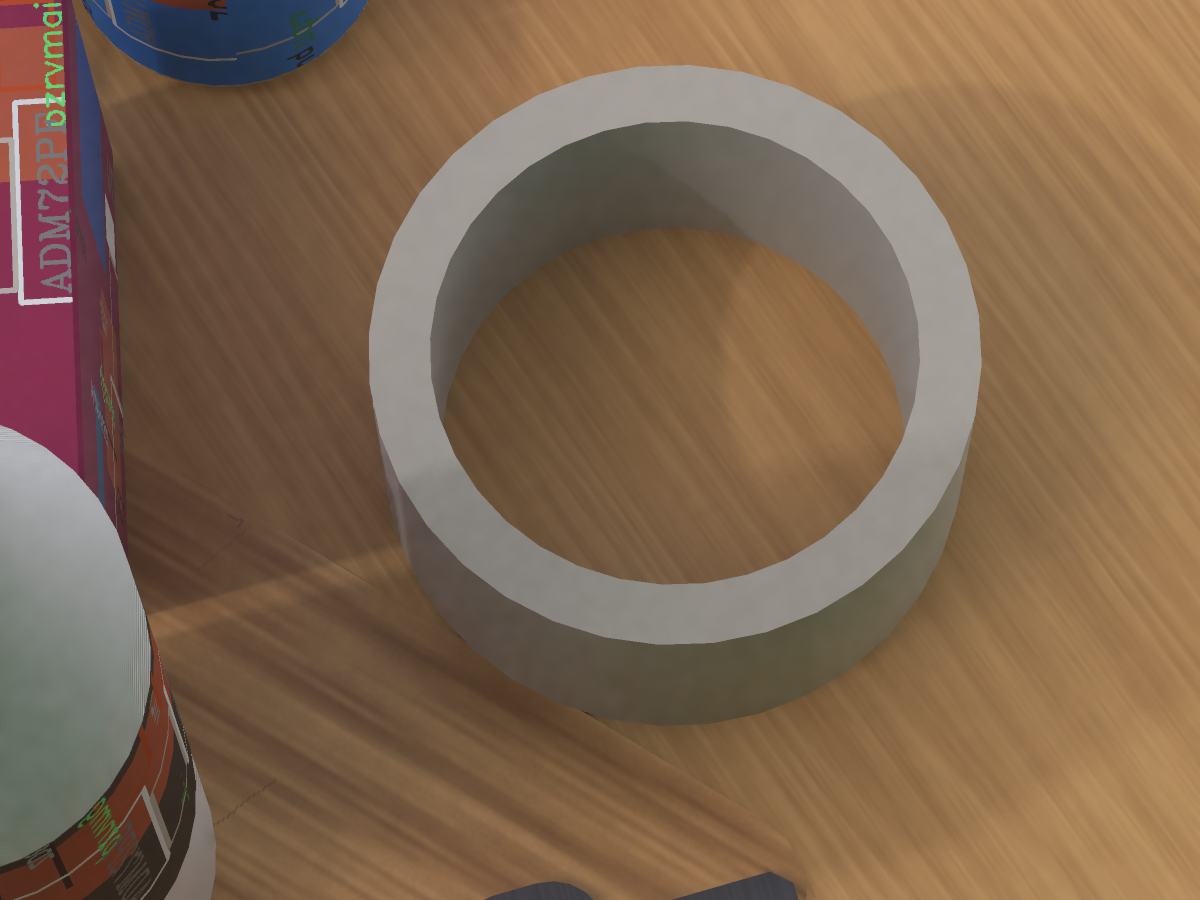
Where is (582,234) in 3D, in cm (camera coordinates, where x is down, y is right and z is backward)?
(-3.6, -0.3, -84.8)

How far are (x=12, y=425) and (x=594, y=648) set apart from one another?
0.316 feet

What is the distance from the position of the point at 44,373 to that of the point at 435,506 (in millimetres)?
64

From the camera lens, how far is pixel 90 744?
68.5 cm

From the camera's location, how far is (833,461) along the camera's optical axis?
842 millimetres

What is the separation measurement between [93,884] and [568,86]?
0.156 metres

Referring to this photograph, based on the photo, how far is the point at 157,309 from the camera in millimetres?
851

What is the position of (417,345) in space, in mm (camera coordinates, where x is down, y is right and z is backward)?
(-16, -28, -797)

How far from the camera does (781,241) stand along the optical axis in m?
0.847

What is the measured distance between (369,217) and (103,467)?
0.261 ft

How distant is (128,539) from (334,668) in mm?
40

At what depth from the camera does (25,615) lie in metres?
0.662

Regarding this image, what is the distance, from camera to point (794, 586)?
785mm

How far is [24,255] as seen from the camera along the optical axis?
2.542 ft

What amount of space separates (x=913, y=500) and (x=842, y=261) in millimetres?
60

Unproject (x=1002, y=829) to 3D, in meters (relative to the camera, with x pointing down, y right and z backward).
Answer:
(0.061, 0.064, -0.823)

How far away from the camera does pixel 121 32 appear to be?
85.0cm

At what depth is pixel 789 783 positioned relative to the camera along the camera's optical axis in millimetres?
825
